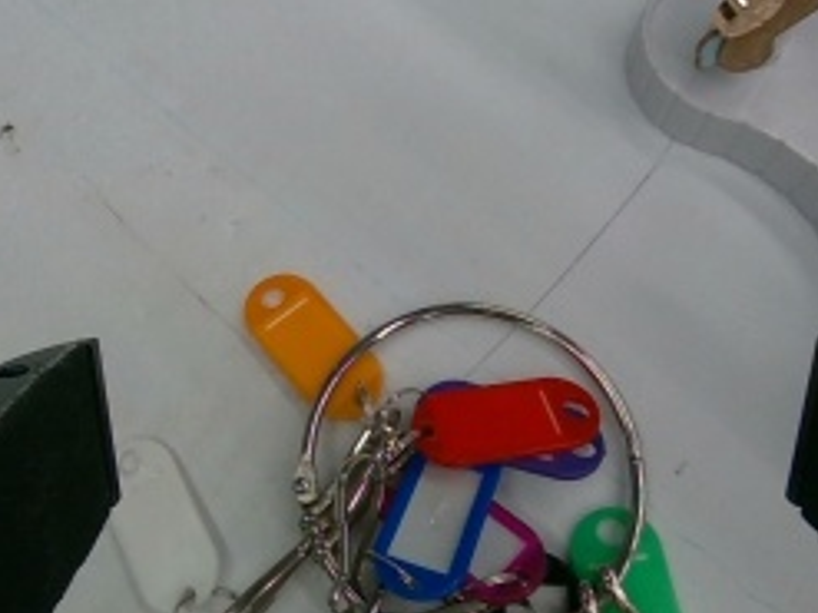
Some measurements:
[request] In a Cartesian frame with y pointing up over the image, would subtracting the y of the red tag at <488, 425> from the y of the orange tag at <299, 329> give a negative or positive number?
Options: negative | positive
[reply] positive
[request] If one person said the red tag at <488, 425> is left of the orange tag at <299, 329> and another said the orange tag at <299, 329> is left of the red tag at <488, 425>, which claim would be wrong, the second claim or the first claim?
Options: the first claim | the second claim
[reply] the first claim
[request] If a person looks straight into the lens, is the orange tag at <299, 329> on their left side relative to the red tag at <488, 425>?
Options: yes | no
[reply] no
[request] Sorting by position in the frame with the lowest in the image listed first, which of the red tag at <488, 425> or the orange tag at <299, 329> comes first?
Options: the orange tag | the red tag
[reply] the red tag
